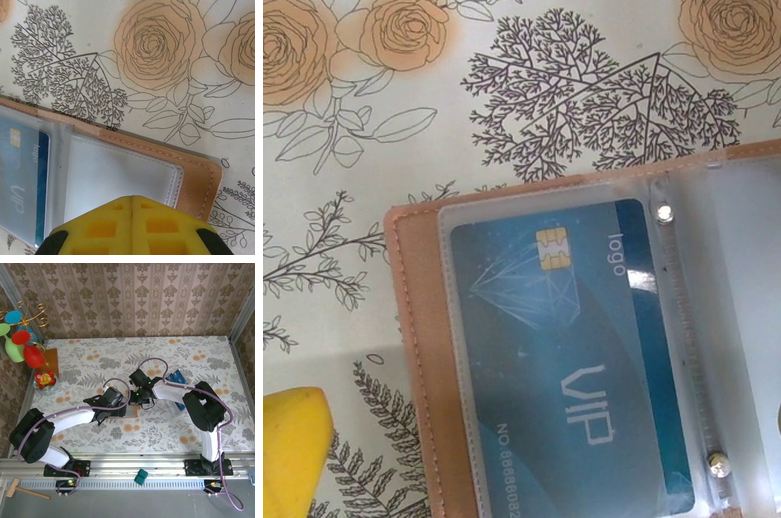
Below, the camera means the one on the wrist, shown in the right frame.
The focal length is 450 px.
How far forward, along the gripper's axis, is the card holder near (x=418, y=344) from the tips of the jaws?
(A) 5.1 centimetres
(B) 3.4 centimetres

B

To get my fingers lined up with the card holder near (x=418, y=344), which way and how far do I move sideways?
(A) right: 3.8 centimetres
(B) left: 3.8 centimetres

B

